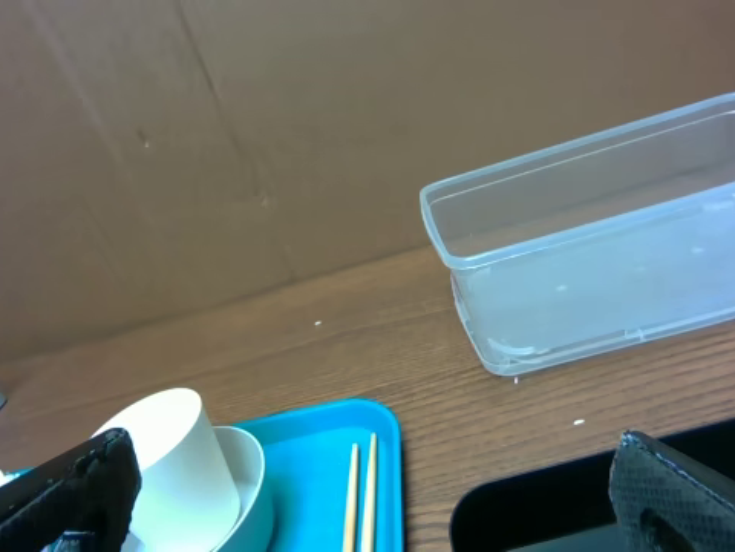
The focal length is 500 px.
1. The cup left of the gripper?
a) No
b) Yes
b) Yes
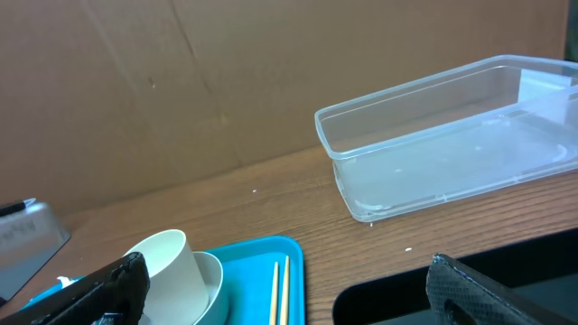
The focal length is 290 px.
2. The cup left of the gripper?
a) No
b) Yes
b) Yes
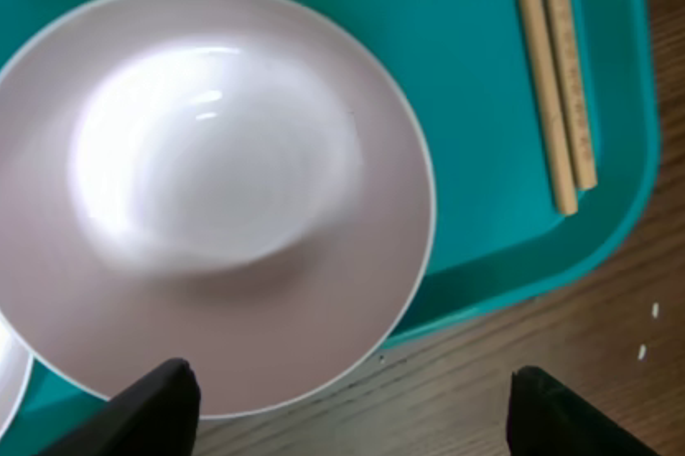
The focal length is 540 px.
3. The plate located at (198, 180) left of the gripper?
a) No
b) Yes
b) Yes
